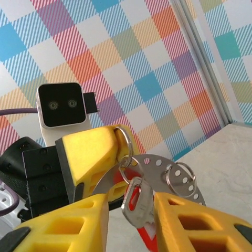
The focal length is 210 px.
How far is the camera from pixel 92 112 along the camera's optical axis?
0.221 m

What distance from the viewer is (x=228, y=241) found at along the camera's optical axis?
5.7 cm

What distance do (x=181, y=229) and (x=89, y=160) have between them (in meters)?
0.072

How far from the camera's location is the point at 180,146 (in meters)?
0.861

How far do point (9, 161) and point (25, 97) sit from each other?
497mm

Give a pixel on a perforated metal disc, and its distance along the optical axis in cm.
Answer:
[171, 170], 12.4 cm

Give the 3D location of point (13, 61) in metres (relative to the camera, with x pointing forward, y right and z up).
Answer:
(0.647, -0.354, 0.202)

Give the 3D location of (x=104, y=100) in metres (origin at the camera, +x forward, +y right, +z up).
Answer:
(0.744, -0.076, 0.091)

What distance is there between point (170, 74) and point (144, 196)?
2.445ft

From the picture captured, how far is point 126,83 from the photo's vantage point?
29.85 inches

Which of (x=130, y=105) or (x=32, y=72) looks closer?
(x=32, y=72)

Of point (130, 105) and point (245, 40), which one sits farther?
point (130, 105)

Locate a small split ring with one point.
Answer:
(179, 177)

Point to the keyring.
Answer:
(129,142)

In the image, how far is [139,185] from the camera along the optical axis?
114 mm

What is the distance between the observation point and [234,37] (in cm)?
65.2

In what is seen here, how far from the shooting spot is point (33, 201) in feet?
0.521

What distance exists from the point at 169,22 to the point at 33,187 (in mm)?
783

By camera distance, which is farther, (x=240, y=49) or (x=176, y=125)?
(x=176, y=125)

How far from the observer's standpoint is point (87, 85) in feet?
2.364
